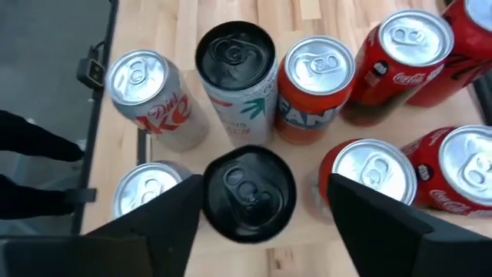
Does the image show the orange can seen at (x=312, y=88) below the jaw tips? no
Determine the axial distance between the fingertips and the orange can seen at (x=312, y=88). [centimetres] 9.9 centimetres
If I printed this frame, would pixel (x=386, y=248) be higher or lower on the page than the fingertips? lower
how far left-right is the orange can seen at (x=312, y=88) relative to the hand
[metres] right: 0.042 metres
